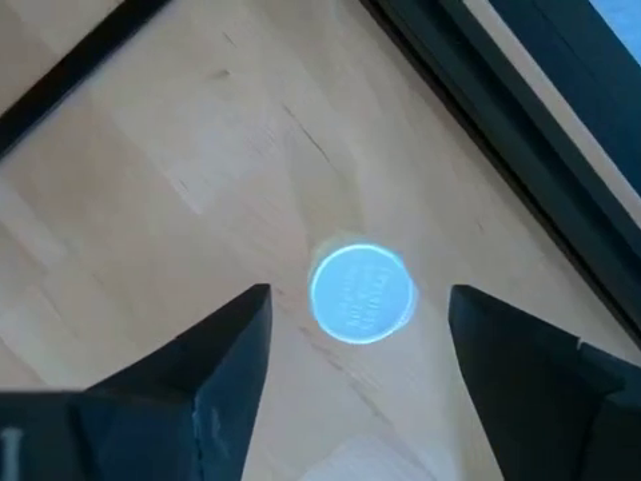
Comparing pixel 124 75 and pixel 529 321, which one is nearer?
pixel 529 321

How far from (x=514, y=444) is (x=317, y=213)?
11.6 cm

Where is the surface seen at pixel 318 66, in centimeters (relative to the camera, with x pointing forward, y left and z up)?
(17.1, 0.1, 7.0)

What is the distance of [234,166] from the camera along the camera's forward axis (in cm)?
17.4

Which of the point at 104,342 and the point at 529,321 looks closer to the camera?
the point at 529,321

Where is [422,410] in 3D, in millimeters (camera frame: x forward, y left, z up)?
(188, -45, -74)

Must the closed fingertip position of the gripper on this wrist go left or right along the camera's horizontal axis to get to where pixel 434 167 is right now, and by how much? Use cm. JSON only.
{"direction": "right", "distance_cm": 3.7}

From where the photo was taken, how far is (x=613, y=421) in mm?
57

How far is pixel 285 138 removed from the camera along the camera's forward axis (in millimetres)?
174

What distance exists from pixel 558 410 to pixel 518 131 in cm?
12.3

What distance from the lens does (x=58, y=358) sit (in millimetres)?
179

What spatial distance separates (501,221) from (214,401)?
15.0 cm

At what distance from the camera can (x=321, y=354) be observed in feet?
0.603

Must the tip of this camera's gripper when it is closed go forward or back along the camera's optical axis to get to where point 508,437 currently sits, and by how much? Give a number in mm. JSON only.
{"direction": "back", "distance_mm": 28}

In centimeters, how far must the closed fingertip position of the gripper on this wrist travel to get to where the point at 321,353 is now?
8.1

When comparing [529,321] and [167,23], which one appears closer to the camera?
[529,321]

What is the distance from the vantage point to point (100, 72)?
169mm

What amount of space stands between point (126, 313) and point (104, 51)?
0.106m

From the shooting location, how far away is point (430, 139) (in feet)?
0.577

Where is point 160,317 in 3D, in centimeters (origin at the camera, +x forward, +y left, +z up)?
(17.9, 6.7, -3.2)

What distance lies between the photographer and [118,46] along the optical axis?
0.168 m

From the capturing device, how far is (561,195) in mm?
163

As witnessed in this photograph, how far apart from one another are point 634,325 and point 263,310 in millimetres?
172

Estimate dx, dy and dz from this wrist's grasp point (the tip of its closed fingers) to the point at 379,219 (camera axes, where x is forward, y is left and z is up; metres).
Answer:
(0.069, -0.015, 0.027)

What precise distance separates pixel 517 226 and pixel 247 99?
0.123 m
